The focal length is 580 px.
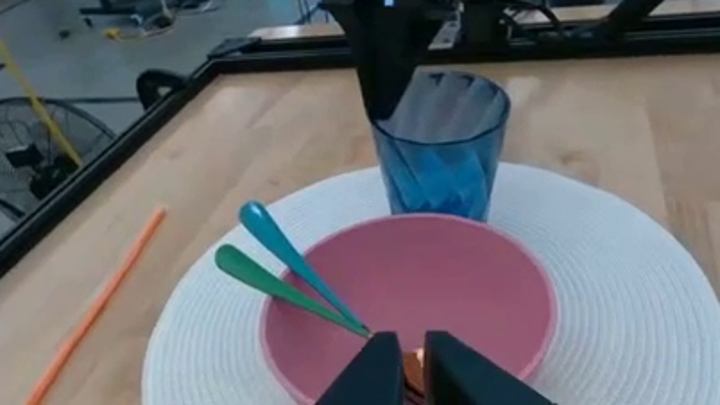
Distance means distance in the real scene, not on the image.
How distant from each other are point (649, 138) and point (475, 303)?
0.928 feet

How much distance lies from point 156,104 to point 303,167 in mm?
261

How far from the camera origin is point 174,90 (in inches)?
29.67

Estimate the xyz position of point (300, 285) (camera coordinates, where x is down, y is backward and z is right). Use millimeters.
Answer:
(48, -328, -34)

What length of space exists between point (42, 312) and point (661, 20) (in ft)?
2.286

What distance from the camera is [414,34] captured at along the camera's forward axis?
1.198 feet

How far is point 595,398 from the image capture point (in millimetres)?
306

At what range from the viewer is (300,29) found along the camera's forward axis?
91.5cm

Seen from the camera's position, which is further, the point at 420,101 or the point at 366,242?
the point at 420,101

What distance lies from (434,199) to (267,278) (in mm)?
121

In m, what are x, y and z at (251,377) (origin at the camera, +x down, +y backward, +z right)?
(0.110, -0.357, -0.068)

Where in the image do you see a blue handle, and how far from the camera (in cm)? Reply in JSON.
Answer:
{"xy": [282, 251], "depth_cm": 32.9}

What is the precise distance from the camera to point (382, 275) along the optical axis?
1.152ft

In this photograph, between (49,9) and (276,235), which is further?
(49,9)

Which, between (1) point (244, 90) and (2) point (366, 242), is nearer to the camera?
(2) point (366, 242)

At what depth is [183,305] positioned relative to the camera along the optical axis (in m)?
0.423

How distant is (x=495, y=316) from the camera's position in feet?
1.057

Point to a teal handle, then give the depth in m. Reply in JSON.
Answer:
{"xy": [291, 294], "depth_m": 0.311}

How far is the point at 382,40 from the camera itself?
36.2 centimetres
